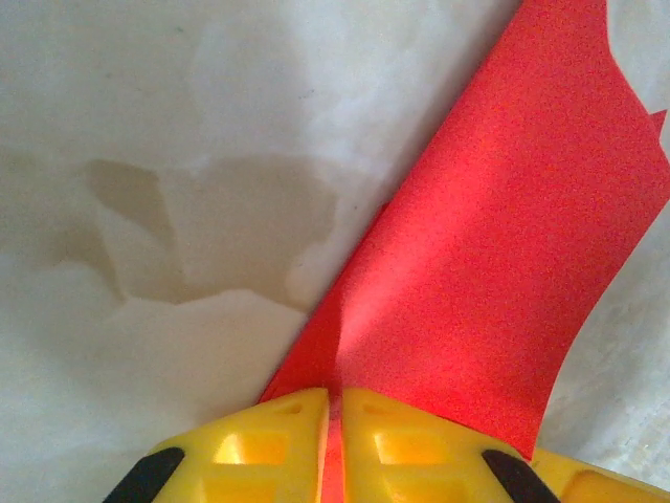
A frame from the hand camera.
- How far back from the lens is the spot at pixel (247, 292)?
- 7.3 cm
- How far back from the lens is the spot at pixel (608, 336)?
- 15.9 cm
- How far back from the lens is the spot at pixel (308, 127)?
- 6.6 cm
